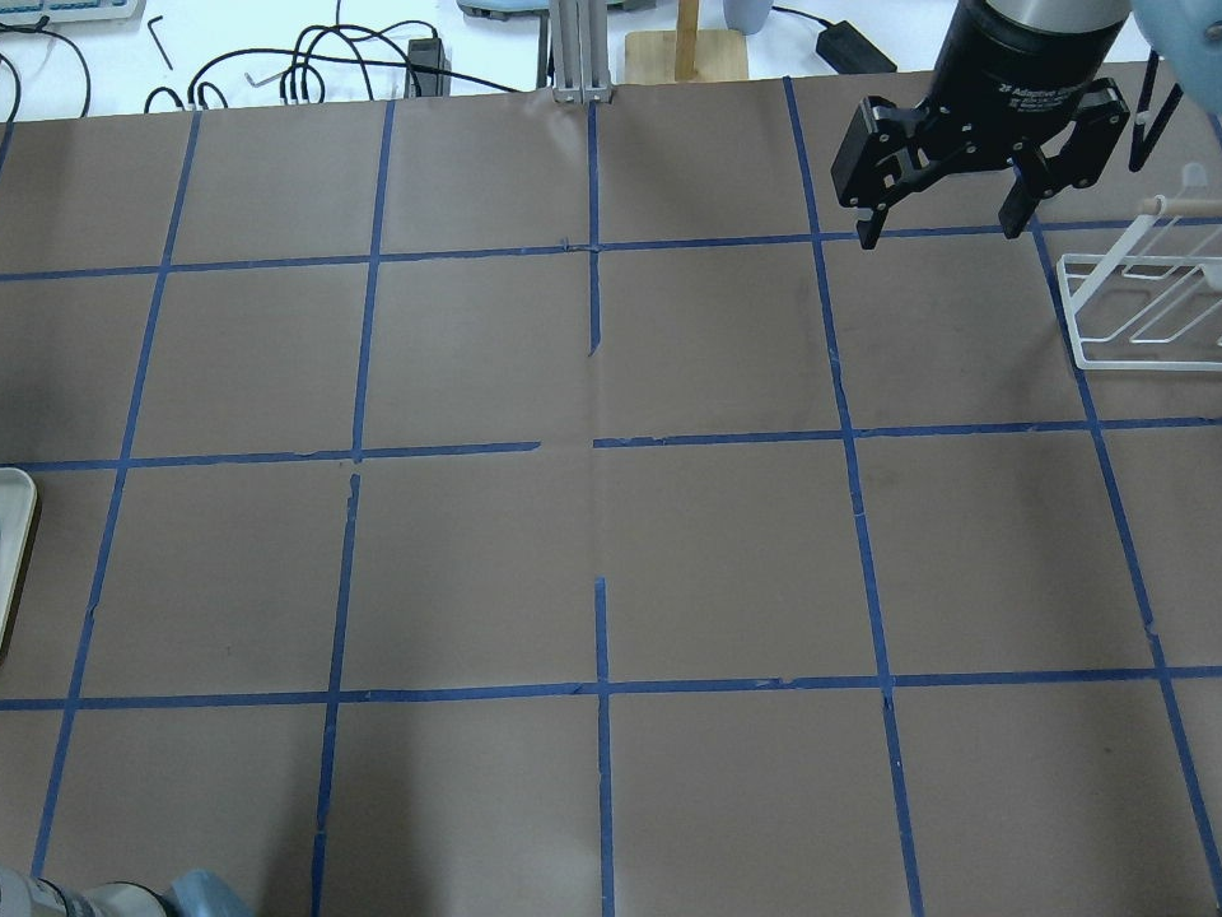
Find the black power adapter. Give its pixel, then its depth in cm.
(842, 46), 116.2 cm
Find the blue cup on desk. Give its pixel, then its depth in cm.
(745, 17), 117.9 cm
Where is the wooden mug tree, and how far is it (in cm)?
(685, 52), 114.4 cm
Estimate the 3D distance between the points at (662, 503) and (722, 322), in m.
0.215
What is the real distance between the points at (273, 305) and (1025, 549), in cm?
80.7
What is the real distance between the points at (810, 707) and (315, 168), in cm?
80.5
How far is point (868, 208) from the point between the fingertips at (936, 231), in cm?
6.4
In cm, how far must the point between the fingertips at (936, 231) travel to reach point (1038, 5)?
18.9
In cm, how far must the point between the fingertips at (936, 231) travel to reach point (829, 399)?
33.2
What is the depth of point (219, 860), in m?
0.743
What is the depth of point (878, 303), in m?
0.937
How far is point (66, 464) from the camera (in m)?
0.907
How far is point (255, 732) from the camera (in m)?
0.786
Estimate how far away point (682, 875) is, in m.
0.719
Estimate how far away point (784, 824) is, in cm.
73.5
